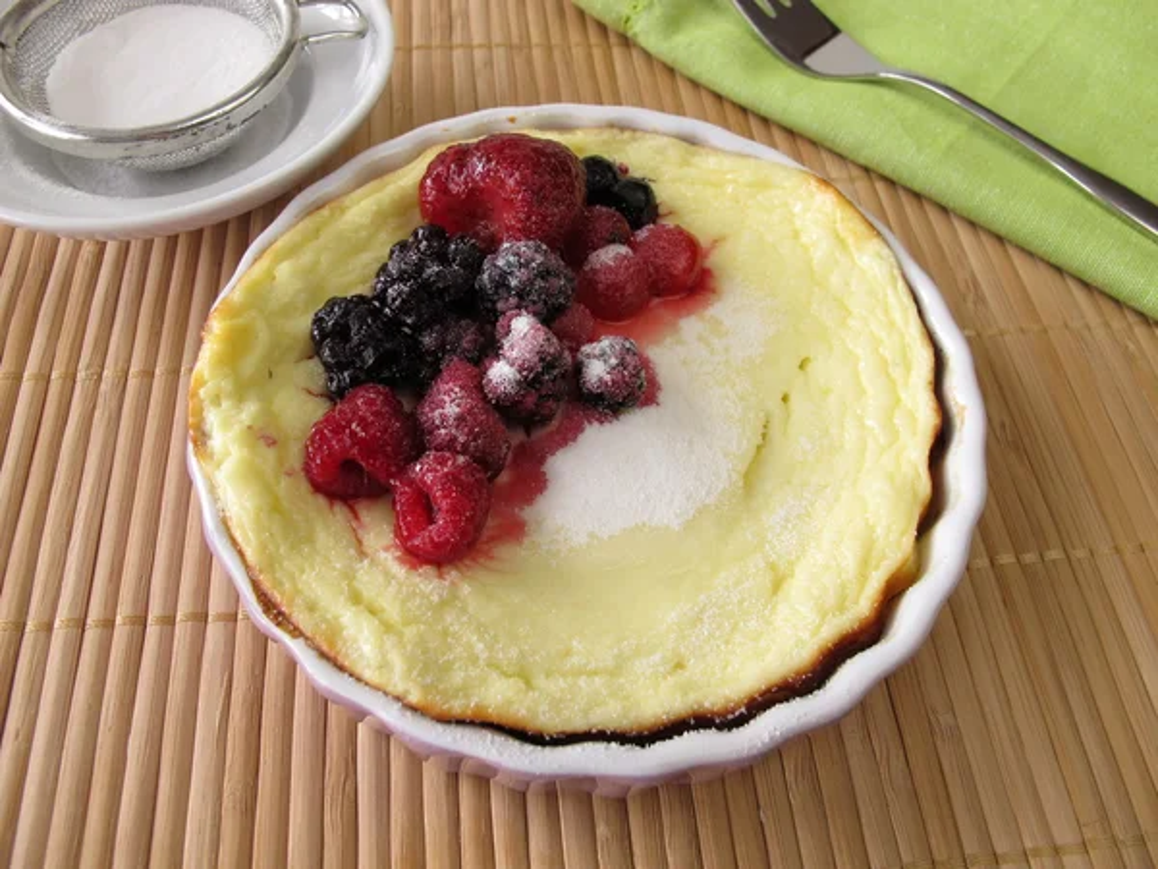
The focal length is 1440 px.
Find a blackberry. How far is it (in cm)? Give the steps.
Position in the image: (527, 369)
Opposite edges: (522, 311), (533, 423)
Span in the image = sqrt((533 - 522)**2 + (423 - 311)**2) = 113 px
Real span ~ 2.0 cm
Depth = focal length * real span / span in the image = 1440 * 2.0 / 113 = 25.5 cm
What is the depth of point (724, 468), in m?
0.27
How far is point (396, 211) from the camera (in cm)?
29.7
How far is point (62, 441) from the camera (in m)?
0.30
